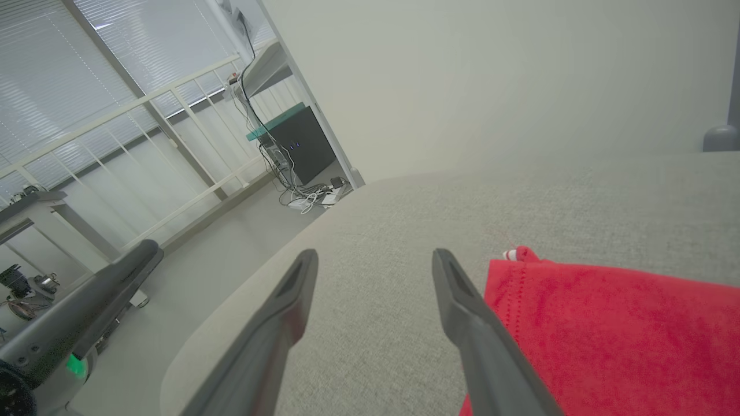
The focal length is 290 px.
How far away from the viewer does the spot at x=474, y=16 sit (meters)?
The depth is 0.525 meters.
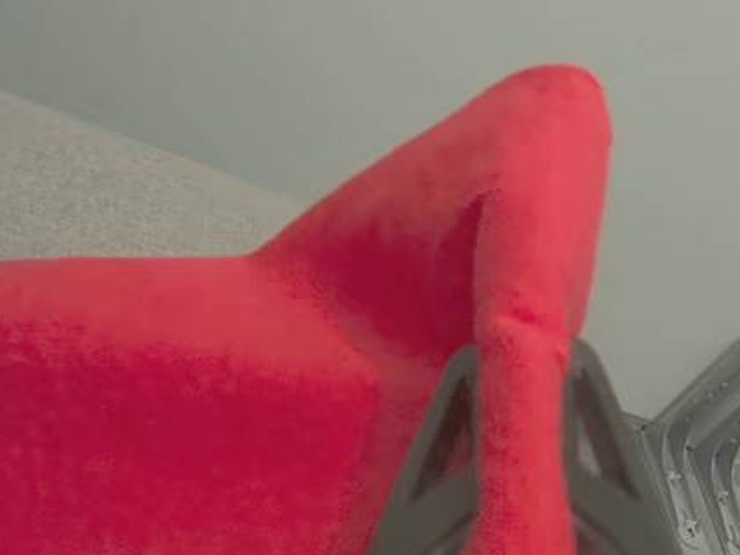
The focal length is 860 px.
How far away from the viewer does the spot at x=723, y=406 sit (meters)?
The depth is 0.907 meters.
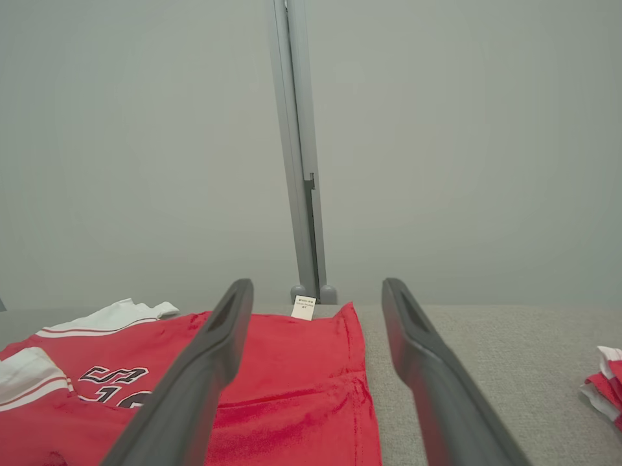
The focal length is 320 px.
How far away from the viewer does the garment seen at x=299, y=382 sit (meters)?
The depth is 0.267 meters.
